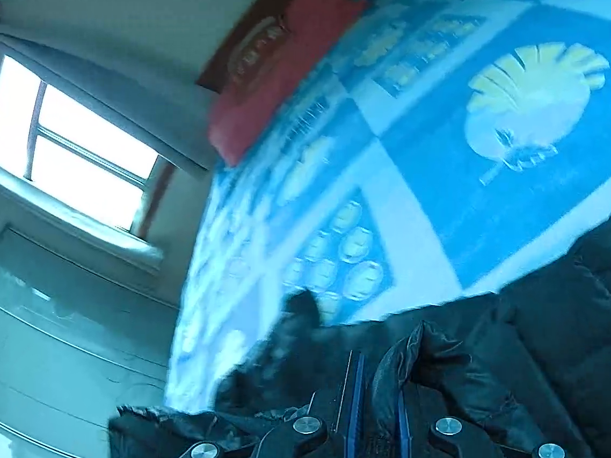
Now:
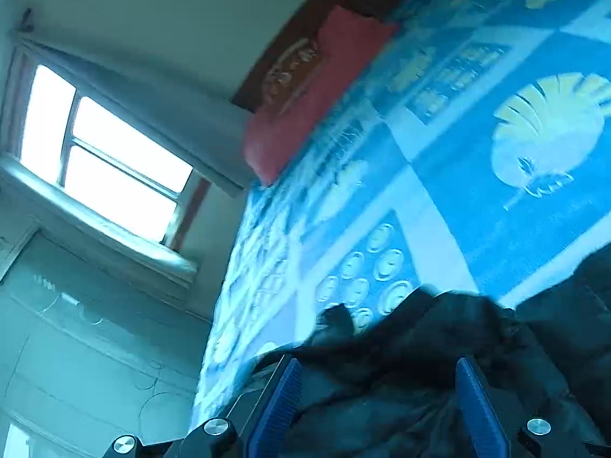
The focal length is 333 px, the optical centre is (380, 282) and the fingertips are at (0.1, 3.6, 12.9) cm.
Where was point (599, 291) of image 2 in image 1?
[599, 273]
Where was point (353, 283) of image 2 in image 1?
[318, 265]
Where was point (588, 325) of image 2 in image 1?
[587, 311]
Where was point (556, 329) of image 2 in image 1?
[550, 314]
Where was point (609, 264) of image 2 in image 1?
[609, 243]
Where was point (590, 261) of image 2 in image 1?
[586, 239]
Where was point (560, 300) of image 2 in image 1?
[553, 282]
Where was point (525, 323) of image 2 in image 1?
[512, 307]
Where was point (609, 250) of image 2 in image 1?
[606, 228]
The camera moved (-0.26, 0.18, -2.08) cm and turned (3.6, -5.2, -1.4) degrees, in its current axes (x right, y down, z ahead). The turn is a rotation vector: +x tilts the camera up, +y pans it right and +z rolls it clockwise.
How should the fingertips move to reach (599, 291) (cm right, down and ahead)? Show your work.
Match in image 1: (599, 273)
Lens distortion: too large to triangulate
Estimated depth: about 11.8 cm
Right of the camera: about 9.3 cm
Down from the camera: about 0.4 cm
Offset = (right, down, depth) - fingertips = (9.3, 0.4, 11.8) - (0.1, 3.6, 12.9) = (9.2, -3.2, -1.1) cm
If I closed now, would that point be between the fingertips? no
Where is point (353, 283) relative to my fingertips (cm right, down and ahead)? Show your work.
Match in image 1: (318, 265)
Lens distortion: small
Without the rotation = (318, 265) rotated by (-3.6, 5.2, 1.4) degrees = (349, 285)
Shift in x = 349 - 353 = -4 px, too small to triangulate
Estimated depth: about 36.1 cm
Right of the camera = (x - centre x) * depth / focal length = (353 - 380) * 36.1 / 333 = -2.9 cm
Down from the camera = (y - centre y) * depth / focal length = (283 - 282) * 36.1 / 333 = 0.1 cm
Offset = (right, down, depth) - fingertips = (-2.9, 0.1, 36.1) - (0.1, 3.6, 12.9) = (-3.0, -3.5, 23.2) cm
If I closed now, would that point be between the fingertips? no
